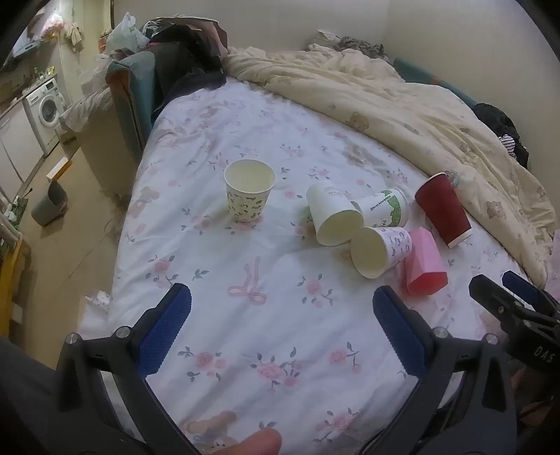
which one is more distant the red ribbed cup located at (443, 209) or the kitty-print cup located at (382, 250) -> red ribbed cup
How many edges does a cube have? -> A cube has twelve edges.
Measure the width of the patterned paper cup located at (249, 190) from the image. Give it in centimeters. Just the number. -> 5.6
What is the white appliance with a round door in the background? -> A washing machine
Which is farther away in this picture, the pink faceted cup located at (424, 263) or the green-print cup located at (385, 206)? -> green-print cup
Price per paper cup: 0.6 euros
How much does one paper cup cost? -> 0.6 euros
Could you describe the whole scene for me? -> Several cups in different colours and patterns are spread over a pale sheet printed with pink flowers, with most of them grouped on the right. A cream blanket lies bunched along the far edge, and parts of a black gripper show in the foreground. A washing machine and some clutter on the floor can be seen off to the left.
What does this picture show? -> It shows a robot gripper's view of a handful of cups lying and standing on a flowery sheet in a lived-in room.
